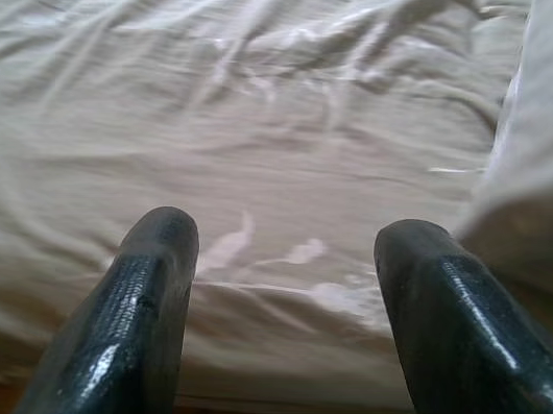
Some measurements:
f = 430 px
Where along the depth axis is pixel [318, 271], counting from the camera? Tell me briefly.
32.4cm from the camera.
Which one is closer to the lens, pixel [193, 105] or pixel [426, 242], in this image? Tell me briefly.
Going with pixel [426, 242].
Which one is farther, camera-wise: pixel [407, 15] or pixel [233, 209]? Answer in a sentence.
Pixel [407, 15] is the farther one.
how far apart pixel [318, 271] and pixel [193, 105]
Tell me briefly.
Somewhere around 19.3cm.
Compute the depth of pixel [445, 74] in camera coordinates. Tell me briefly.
Roughly 41.6cm.
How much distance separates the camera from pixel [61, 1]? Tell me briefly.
Looks like 44.5cm.
